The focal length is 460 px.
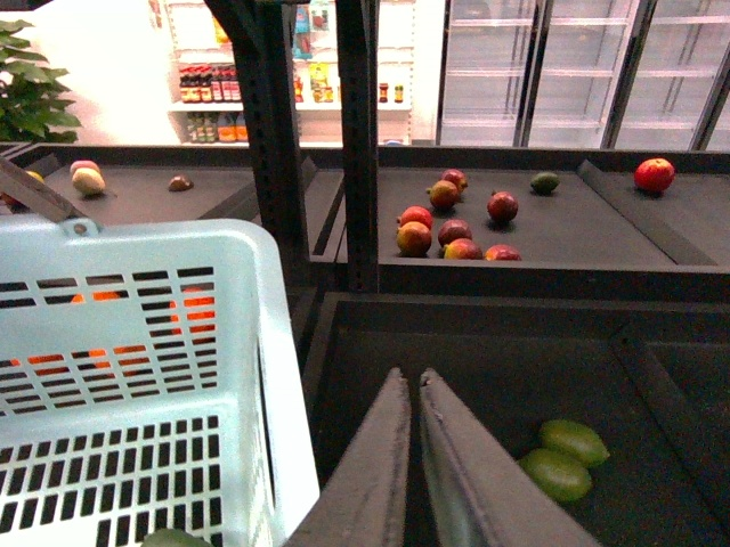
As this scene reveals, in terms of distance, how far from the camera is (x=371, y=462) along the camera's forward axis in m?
0.07

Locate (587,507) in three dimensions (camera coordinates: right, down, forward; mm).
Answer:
(265, 273, 536)

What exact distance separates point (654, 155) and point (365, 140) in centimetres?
121.5

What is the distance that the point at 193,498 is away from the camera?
14.24 inches

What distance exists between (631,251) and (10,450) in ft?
3.78

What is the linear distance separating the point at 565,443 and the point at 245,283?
47.4 cm

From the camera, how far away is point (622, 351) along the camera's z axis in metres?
0.77

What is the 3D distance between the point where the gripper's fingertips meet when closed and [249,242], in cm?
23.5

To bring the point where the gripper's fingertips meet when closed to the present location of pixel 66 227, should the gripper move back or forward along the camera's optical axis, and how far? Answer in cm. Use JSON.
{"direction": "forward", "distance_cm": 18.6}

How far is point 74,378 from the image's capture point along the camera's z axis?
0.36 m

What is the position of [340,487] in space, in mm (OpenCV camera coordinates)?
(-4, 30, 66)

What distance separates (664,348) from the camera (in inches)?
30.66

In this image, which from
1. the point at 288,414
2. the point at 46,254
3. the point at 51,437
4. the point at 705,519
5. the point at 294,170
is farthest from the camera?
the point at 294,170

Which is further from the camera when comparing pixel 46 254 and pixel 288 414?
pixel 46 254

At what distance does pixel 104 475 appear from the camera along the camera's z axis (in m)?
0.36

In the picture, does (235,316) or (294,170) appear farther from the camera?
(294,170)

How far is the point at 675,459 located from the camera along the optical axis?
595 millimetres

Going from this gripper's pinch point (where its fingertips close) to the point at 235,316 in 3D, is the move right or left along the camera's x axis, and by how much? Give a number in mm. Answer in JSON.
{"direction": "left", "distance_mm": 109}

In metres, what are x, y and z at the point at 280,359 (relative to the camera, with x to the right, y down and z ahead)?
(-0.047, 0.044, 0.250)

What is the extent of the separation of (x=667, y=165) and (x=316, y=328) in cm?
116.2

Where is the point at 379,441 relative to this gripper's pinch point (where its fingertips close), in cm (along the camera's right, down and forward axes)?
(-0.6, 0.4, -2.5)

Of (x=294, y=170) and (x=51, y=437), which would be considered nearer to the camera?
(x=51, y=437)

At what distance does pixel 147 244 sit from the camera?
30.4 cm

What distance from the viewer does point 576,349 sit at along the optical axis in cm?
77.6

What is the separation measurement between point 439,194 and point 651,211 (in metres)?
0.57

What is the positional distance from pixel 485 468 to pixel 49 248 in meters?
0.32

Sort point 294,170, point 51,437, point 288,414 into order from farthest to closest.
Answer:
point 294,170 → point 51,437 → point 288,414
